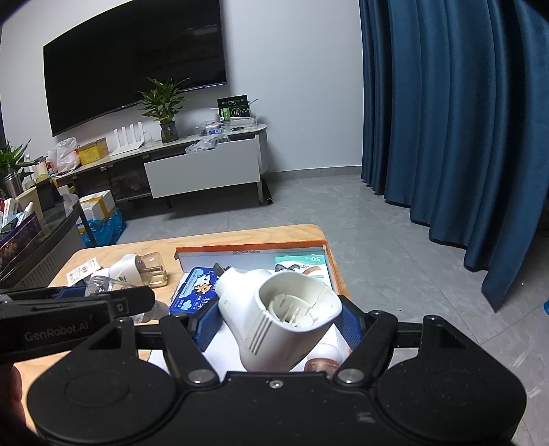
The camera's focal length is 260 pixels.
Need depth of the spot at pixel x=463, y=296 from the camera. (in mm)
750 millimetres.
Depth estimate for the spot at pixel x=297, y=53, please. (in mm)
1308 millimetres.
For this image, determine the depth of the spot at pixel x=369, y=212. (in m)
1.34 metres.
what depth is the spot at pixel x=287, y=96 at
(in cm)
148 centimetres.
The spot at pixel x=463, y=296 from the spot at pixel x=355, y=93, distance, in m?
1.42 metres.
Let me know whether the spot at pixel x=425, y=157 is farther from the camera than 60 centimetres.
Yep.
